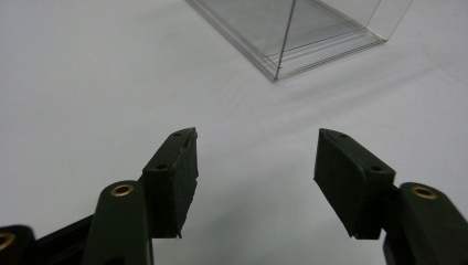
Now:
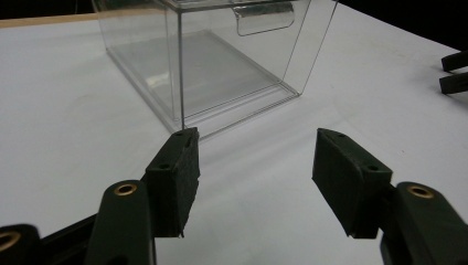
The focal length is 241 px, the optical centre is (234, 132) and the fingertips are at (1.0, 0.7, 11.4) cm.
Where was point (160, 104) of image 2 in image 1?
[245, 42]
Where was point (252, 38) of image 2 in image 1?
out of view
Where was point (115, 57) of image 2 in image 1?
[193, 2]
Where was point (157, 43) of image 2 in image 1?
out of view
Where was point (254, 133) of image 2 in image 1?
[341, 74]
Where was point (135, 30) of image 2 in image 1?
out of view
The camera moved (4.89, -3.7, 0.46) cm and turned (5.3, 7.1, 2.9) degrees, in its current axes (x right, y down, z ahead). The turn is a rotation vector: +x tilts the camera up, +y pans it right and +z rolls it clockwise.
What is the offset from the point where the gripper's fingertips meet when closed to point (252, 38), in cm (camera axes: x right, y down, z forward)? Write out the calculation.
Same point in image 1: out of view, so can't triangulate
Depth by eye ~ 19.9 cm
Right of the camera = (x - centre x) * depth / focal length = (252 - 234) * 19.9 / 241 = 1.5 cm
Down from the camera = (y - centre y) * depth / focal length = (38 - 132) * 19.9 / 241 = -7.8 cm
Offset = (right, down, depth) - fingertips = (1.5, -7.8, 19.9) - (1.0, 0.7, 11.4) = (0.5, -8.5, 8.5) cm
Is that point where the fingertips would close? no
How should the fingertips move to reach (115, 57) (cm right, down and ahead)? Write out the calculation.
Same point in image 1: (193, 2)
Lens distortion: small
Without the rotation = (193, 2) rotated by (-5.3, -7.1, -2.9) degrees = (158, 29)
Disparity in x = 158 - 115 = 43 px
Pixels from centre = 158 - 234 = -76 px
Depth = (focal length * move right - pixels from centre * move ahead) / disparity = (241 * 4.89 - (-76) * 0.46) / 43 = (1178.49 - (-34.96)) / 43 = 1213.45 / 43 = 28.2 cm
Right of the camera ~ -14.1 cm
Down from the camera ~ -8.8 cm
Offset = (right, down, depth) - fingertips = (-14.1, -8.8, 28.2) - (1.0, 0.7, 11.4) = (-15.1, -9.5, 16.8) cm
Is that point where the fingertips would close? no
